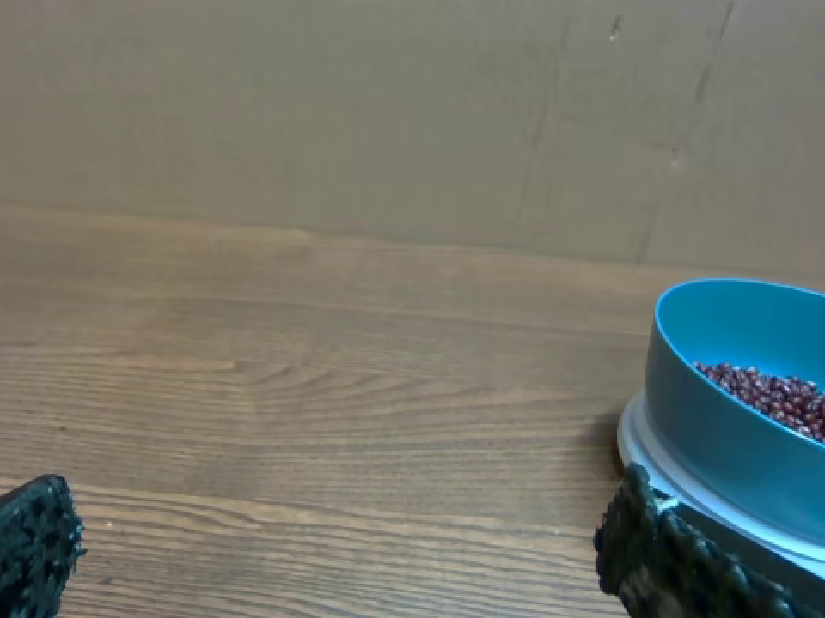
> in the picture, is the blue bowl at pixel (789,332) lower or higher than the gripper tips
Higher.
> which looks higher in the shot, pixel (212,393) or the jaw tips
Pixel (212,393).
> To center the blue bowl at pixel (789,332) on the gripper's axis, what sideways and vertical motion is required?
27.3 cm right, then 9.1 cm down.
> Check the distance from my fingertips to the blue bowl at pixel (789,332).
37.0 cm.
